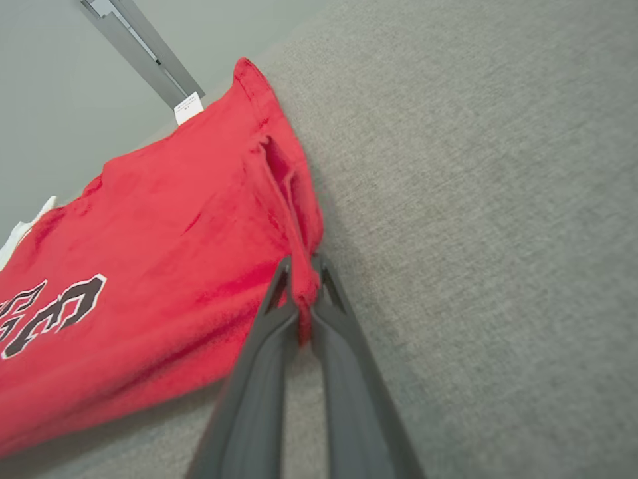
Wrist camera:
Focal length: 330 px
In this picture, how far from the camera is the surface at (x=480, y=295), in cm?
10.8 cm.
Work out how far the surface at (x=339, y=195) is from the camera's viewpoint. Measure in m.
0.152 m.
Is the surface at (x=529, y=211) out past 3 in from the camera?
Yep.
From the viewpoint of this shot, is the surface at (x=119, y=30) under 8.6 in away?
Nope.
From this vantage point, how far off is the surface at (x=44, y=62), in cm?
47.5 cm.
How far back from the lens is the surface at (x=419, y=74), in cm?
17.6 cm.
